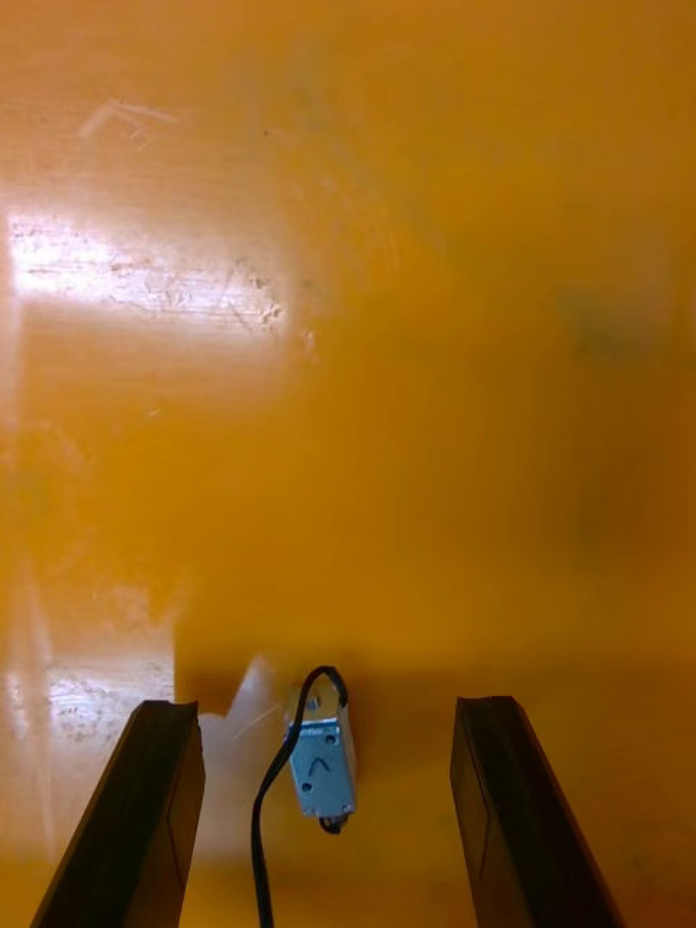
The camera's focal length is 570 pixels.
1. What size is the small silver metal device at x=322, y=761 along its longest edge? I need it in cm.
2.5
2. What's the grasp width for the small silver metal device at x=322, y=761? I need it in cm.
1.1
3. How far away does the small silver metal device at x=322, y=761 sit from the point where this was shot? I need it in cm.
10.0
